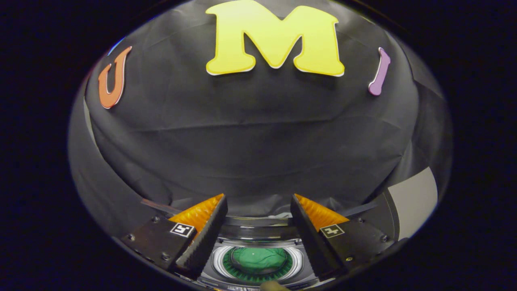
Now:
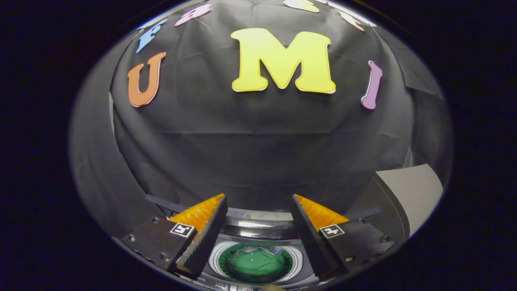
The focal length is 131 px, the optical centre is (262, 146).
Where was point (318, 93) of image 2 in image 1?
[322, 76]
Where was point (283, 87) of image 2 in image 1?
[277, 66]
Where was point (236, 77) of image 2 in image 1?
[211, 58]
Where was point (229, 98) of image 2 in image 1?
[205, 85]
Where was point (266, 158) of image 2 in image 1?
[257, 150]
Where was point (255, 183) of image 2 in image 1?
[247, 175]
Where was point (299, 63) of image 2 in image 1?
[300, 38]
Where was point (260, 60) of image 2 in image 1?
[244, 34]
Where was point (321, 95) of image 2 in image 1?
[327, 79]
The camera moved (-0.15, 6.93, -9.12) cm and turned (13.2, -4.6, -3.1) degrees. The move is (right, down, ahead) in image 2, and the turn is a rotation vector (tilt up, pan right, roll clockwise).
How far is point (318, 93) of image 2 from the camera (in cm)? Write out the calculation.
Match in image 1: (322, 76)
Lens distortion: too large to triangulate
Depth ≈ 40.5 cm
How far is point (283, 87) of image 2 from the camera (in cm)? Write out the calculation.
Match in image 1: (277, 66)
Lens distortion: too large to triangulate
Depth ≈ 39.7 cm
